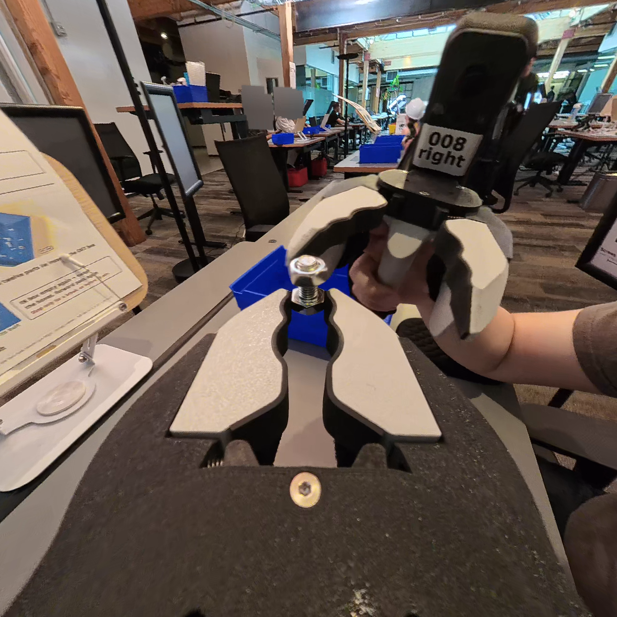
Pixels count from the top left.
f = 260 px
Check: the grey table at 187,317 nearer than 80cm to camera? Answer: Yes
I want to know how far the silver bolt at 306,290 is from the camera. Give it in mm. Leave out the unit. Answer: 123
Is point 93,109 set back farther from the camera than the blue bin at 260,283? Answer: Yes
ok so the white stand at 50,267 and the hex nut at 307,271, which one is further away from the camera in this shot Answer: white stand
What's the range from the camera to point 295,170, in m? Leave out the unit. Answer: 4.486
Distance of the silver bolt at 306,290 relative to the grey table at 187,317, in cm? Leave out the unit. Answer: 53.7
